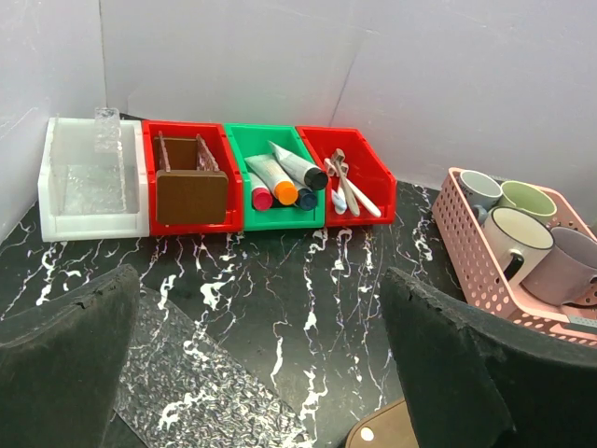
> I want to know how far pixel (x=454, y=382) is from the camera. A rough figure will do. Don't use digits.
nine centimetres
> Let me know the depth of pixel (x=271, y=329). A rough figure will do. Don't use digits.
forty-seven centimetres
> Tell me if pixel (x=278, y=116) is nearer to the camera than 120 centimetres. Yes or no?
yes
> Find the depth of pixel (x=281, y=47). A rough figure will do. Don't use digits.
sixty-five centimetres
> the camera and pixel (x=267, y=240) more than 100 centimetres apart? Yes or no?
no
